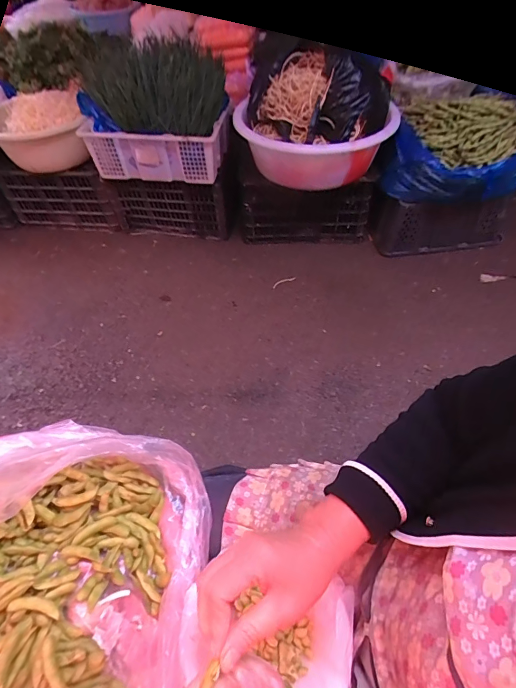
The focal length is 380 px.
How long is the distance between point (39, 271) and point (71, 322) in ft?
1.127

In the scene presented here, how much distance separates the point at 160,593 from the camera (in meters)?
0.443

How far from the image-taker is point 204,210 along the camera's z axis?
1.471 m

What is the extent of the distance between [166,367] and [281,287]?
19.82 inches

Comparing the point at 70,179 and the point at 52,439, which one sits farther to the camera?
the point at 70,179

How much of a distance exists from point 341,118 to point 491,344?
918mm

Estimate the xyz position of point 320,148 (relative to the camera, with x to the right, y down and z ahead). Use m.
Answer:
(0.182, -0.566, 1.104)

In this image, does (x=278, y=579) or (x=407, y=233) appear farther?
(x=407, y=233)

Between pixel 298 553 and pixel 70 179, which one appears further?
pixel 70 179

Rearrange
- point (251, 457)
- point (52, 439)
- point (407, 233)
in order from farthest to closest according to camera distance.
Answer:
1. point (407, 233)
2. point (251, 457)
3. point (52, 439)

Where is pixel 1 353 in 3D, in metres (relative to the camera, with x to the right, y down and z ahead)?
(-0.862, 0.031, 1.279)

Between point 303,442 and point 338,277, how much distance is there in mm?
657

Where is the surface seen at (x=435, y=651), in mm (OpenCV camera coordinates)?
(135, 234, 290)

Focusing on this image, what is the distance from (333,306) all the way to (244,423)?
1.693 feet

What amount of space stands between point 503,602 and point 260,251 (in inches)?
54.34

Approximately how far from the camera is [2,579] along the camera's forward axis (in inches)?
15.49

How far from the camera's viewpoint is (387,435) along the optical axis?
16.30 inches

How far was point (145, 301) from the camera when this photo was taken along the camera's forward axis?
54.05 inches

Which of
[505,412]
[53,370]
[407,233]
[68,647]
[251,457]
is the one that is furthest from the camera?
[407,233]

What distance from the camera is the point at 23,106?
56.42 inches

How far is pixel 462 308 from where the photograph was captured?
4.344ft

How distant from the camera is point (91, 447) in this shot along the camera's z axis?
42.2 cm

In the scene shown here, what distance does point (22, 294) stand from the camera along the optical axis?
56.18 inches
